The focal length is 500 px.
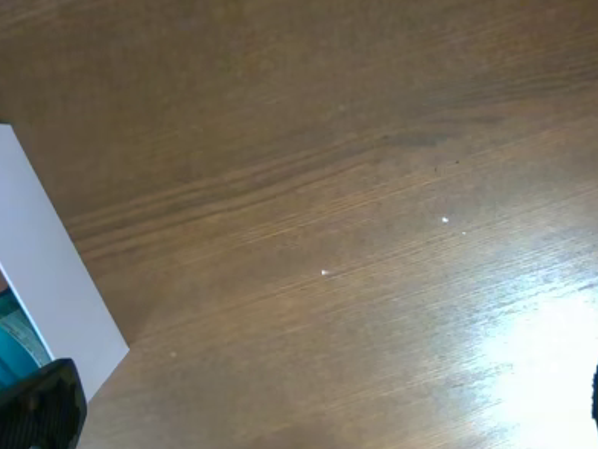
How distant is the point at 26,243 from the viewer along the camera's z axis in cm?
31.6

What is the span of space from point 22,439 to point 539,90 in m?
0.388

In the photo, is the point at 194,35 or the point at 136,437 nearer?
the point at 194,35

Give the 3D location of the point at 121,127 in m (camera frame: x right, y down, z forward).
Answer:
(-0.130, -0.071, 0.365)

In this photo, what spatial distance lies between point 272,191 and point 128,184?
106 mm

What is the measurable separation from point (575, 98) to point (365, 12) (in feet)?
0.572

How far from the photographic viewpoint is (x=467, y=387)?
1.313 ft

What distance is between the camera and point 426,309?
1.279 ft

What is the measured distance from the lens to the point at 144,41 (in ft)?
1.169

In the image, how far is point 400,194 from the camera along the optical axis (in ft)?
1.232

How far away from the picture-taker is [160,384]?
1.300 ft

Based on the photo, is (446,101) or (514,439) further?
(514,439)

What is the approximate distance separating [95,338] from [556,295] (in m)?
0.350

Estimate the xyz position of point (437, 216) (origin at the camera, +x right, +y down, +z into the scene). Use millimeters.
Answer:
(107, -7, 378)

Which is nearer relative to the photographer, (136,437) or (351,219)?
(351,219)

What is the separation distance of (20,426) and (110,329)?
1.034ft

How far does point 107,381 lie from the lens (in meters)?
0.395

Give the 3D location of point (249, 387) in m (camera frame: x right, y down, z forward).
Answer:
(-0.039, 0.128, 0.398)

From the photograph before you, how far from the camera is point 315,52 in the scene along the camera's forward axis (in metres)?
0.359

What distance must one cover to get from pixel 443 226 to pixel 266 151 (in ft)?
0.484

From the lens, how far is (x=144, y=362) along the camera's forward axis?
0.393 m
